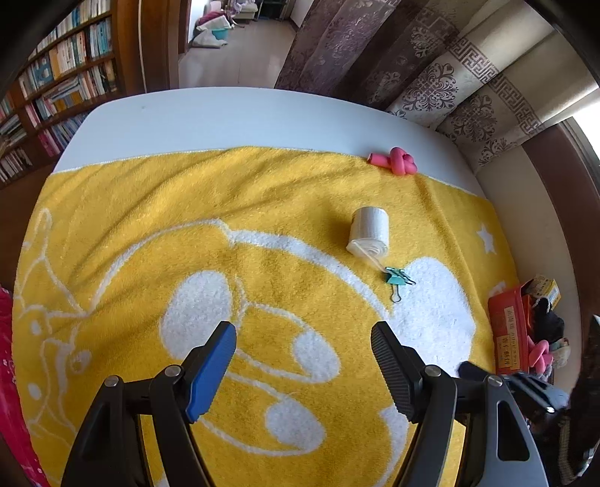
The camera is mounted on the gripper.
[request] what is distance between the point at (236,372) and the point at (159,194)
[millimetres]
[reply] 177
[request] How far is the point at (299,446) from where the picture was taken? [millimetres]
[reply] 148
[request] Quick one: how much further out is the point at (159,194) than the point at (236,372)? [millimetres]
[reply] 25
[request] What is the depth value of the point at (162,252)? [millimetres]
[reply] 172
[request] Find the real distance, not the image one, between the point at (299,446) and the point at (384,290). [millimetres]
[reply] 168
